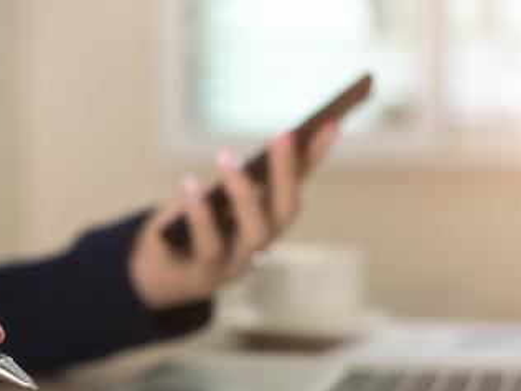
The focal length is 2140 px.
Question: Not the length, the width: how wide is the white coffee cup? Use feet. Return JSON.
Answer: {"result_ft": 0.3}

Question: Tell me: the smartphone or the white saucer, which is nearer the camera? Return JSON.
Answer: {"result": "smartphone"}

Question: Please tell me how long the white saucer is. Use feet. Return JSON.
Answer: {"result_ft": 0.4}

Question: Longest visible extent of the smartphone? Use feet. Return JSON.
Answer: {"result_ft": 0.5}

